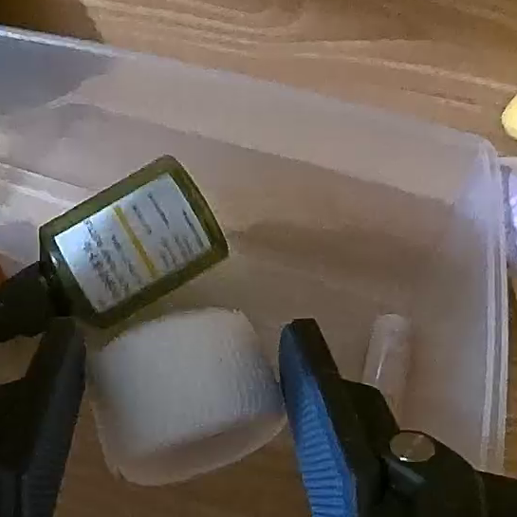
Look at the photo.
Since the white roll won't move, the black cap at (11, 309) must go to the right in the image to meet it.
In distance from the camera, the white roll compared with the black cap at (11, 309) is closer.
